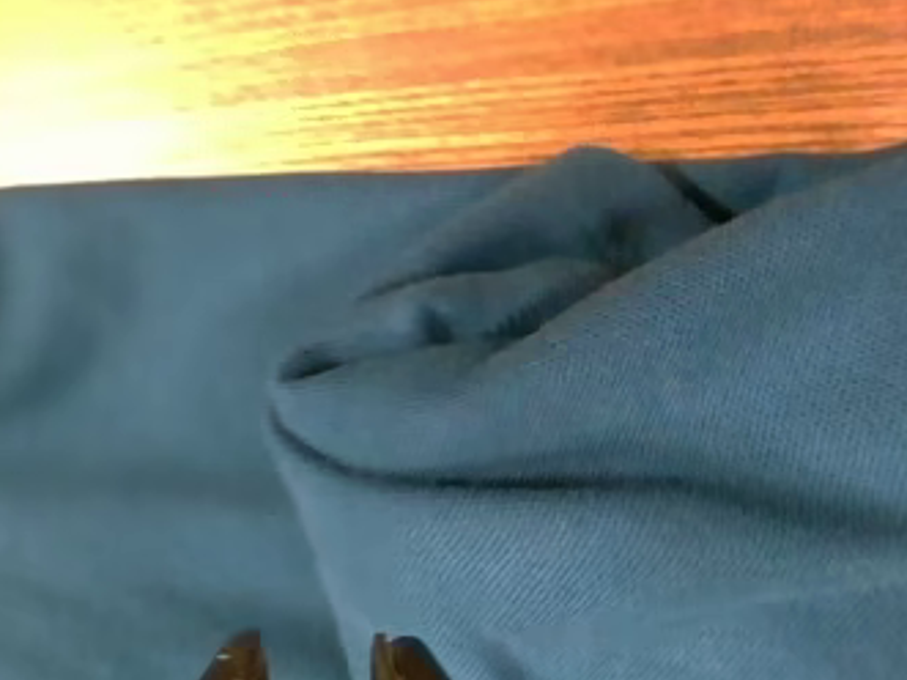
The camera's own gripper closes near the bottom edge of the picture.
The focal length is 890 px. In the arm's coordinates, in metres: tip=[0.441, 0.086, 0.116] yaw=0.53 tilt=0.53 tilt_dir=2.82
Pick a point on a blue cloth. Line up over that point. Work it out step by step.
Blue cloth: pixel (557, 418)
Where the gripper would land: (488, 519)
Error right in the picture ≈ 0.012 m
Error up in the picture ≈ 0.019 m
Picture right, in the arm's axes = (cos(yaw), sin(yaw)) = (cos(0.53), sin(0.53)) = (0.863, 0.506)
Picture up, in the arm's axes = (-sin(yaw), cos(yaw)) = (-0.506, 0.863)
Move = error right · picture right + error up · picture up = 0.012 · (0.863, 0.506) + 0.019 · (-0.506, 0.863) = (0.001, 0.022) m
Goal = tip + move = (0.441, 0.086) + (0.001, 0.022) = (0.442, 0.108) m
Distance to move = √(0.001² + 0.022²) = 0.022 m
Already lined up (within 0.02 m)? 0.022 ≥ 0.02, so no
